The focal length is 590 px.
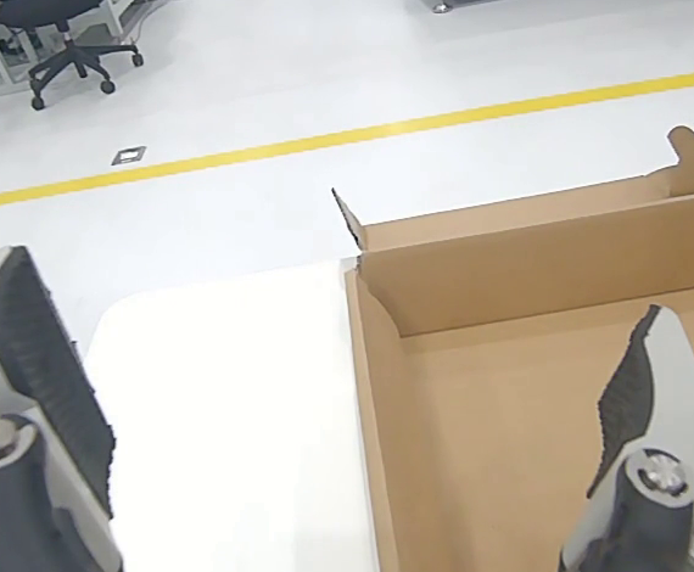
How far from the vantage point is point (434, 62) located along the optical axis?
8.108ft

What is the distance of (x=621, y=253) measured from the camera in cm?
39.0

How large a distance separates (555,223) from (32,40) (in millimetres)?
3772

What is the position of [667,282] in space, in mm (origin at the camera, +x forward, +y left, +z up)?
(399, -219, 2)

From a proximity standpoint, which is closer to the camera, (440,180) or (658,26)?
(440,180)

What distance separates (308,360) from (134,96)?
2714 millimetres

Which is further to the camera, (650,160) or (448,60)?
(448,60)

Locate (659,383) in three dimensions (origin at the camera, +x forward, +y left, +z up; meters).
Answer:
(0.104, -0.056, -0.017)

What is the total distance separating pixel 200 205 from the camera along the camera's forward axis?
6.398ft

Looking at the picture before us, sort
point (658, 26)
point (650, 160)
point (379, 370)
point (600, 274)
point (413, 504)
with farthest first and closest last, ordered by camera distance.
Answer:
point (658, 26) > point (650, 160) > point (600, 274) > point (379, 370) > point (413, 504)

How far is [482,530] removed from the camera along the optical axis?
0.975 ft

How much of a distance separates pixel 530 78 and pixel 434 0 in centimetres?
109.5

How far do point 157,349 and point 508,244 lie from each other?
10.70 inches

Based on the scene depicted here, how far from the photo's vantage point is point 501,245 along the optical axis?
387 millimetres

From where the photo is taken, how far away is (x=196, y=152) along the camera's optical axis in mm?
2232

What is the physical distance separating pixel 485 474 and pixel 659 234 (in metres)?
0.200

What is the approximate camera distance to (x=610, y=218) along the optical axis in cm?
38.2

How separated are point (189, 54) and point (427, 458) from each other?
3165 millimetres

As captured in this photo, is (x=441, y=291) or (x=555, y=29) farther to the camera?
(x=555, y=29)

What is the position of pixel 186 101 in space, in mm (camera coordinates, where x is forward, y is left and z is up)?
(2608, 728, 840)

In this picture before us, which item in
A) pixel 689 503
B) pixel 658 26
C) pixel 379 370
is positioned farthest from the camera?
pixel 658 26

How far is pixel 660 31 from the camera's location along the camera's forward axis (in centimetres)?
237.6

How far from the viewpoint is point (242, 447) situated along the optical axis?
375mm
